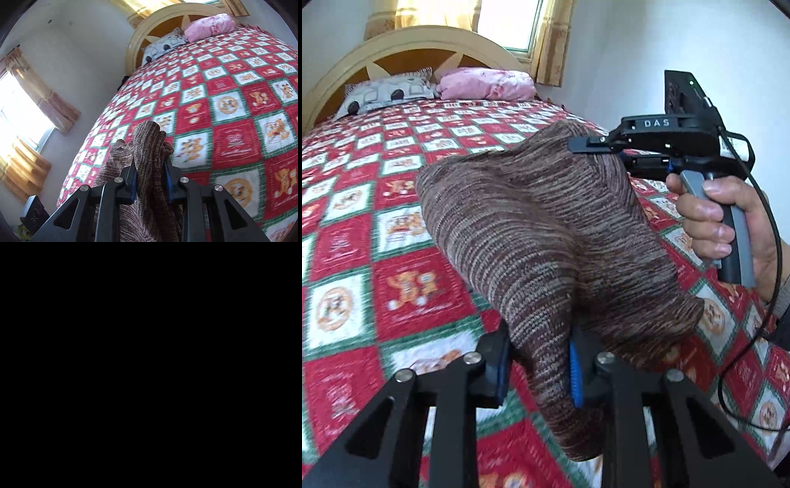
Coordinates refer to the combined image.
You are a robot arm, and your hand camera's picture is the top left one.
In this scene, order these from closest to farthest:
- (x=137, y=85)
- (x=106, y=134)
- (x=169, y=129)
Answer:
(x=169, y=129)
(x=106, y=134)
(x=137, y=85)

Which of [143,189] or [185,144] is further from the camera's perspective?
[185,144]

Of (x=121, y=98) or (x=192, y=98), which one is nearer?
(x=192, y=98)

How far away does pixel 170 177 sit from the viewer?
0.079 m

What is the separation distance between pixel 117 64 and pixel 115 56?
14.3 centimetres

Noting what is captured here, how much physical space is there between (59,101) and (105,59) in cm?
103.8

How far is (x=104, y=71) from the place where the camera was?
5.941 ft

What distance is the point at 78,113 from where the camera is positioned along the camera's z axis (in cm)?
138.8

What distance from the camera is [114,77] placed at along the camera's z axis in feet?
6.064

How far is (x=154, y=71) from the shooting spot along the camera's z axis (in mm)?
735

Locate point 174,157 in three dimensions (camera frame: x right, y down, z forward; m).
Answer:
(0.050, 0.059, 0.226)

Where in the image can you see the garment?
[147, 134]

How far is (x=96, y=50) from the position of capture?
4.887 ft

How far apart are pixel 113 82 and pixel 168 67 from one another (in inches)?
62.89

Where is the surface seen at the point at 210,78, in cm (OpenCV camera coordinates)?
(19.7, -16.1, 31.2)

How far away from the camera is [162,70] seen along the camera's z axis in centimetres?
65.7

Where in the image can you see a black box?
[35, 210]

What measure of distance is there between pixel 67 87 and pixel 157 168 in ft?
6.205

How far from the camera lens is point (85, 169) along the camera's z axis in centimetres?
45.2

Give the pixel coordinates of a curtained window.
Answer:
(37,104)
